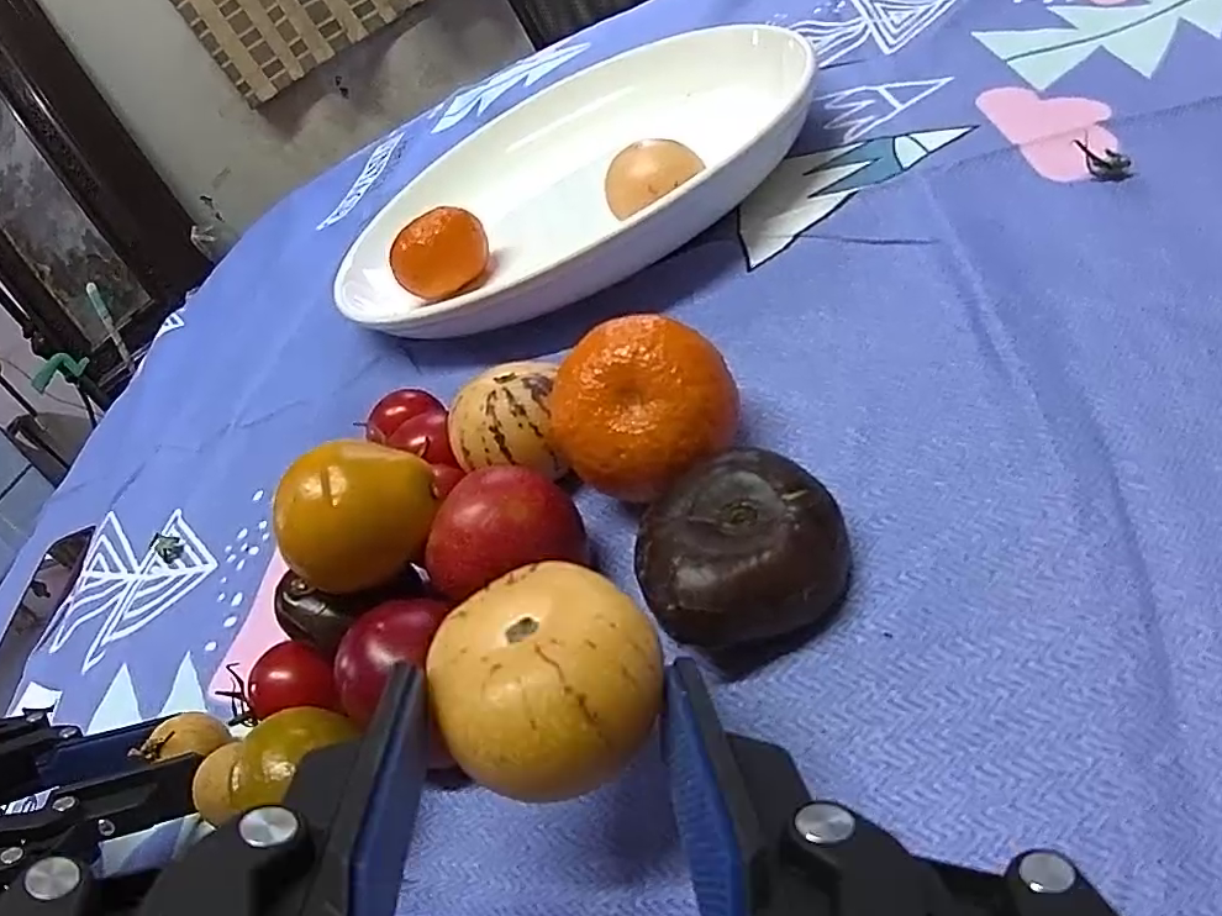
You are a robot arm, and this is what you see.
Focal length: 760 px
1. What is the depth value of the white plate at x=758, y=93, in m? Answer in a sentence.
In camera coordinates, the white plate at x=758, y=93 has a depth of 0.322 meters.
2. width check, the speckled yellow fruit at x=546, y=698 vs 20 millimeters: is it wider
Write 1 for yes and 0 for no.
1
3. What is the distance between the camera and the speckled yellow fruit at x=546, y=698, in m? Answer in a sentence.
From where the picture was taken, the speckled yellow fruit at x=546, y=698 is about 0.103 meters away.
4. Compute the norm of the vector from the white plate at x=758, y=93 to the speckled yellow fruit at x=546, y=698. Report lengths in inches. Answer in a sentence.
The segment joining the white plate at x=758, y=93 and the speckled yellow fruit at x=546, y=698 has a length of 12.9 inches.
